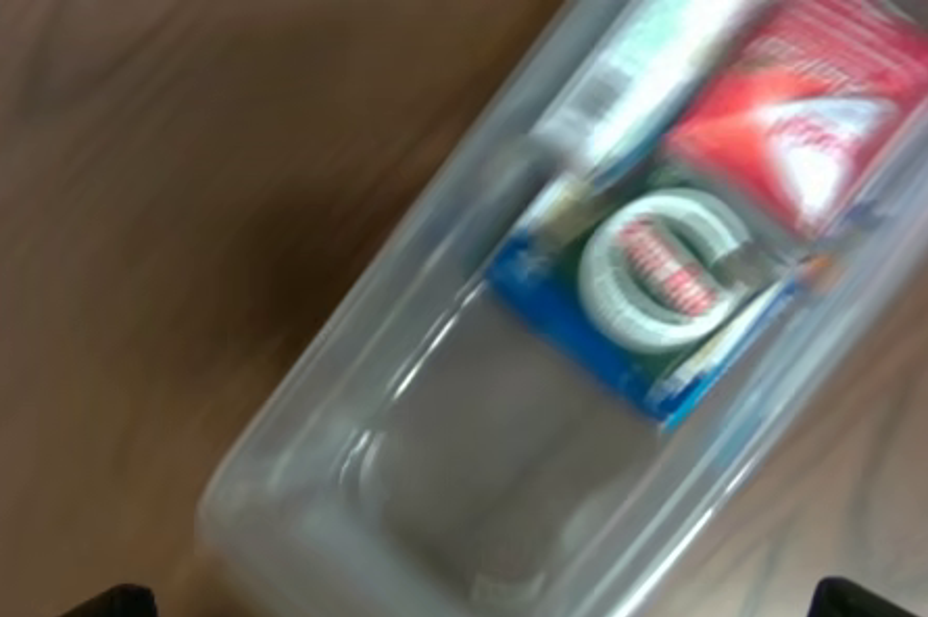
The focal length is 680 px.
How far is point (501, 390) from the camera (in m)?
0.32
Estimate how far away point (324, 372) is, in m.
0.24
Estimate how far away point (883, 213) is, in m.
0.29
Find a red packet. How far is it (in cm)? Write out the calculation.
Position in the image: (839, 80)
Edges: (746, 43), (879, 164)
Size in the image = sqrt((879 - 746)**2 + (164 - 43)**2) = 180 px
Real size ~ 6.3 cm
Depth = focal length * real size / size in the image = 680 * 6.3 / 180 = 23.8 cm
